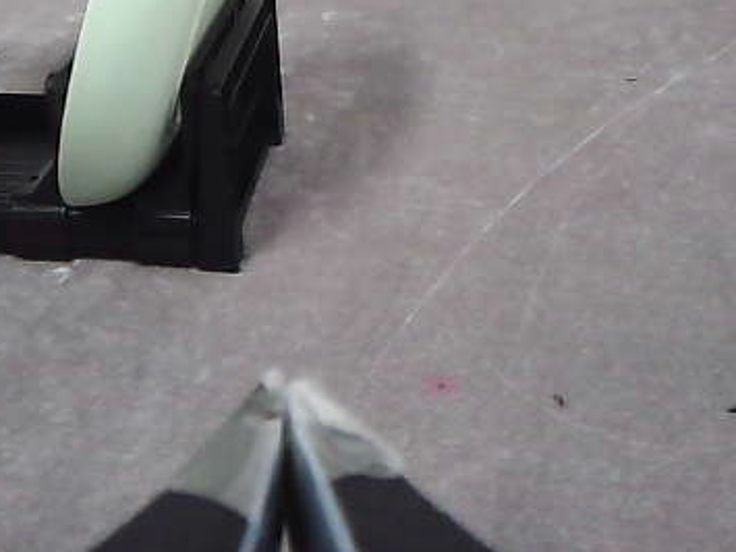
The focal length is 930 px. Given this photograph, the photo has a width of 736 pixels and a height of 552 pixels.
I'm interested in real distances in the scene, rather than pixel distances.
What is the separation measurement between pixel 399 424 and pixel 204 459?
0.200 metres

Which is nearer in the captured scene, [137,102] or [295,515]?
[295,515]

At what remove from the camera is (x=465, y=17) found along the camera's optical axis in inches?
22.72

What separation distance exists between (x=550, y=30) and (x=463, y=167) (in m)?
0.170

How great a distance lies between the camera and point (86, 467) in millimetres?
285

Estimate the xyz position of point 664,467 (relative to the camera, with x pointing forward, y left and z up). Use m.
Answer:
(0.286, -0.086, -0.056)

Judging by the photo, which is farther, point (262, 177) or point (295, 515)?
point (262, 177)

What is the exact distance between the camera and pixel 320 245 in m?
0.380

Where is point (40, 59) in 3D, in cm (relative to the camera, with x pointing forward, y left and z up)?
(54.1, 19.6, 13.0)

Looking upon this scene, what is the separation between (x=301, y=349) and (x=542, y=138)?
0.185m

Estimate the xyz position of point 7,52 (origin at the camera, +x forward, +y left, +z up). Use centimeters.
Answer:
(55.0, 22.0, 13.6)

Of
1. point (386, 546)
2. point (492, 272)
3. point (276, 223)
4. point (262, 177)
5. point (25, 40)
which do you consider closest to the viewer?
point (386, 546)

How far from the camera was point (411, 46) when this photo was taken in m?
0.543

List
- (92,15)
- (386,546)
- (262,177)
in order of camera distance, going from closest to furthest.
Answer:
(386,546) → (92,15) → (262,177)

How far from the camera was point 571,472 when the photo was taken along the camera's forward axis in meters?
0.285

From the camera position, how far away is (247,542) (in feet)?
0.302

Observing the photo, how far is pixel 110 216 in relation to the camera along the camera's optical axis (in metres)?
0.362

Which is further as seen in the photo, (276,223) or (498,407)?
(276,223)

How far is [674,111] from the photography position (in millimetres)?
468

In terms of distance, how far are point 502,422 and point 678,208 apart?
149 mm

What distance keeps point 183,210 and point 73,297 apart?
54mm

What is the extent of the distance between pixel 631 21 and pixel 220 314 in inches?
13.59

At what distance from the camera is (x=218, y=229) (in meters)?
0.358
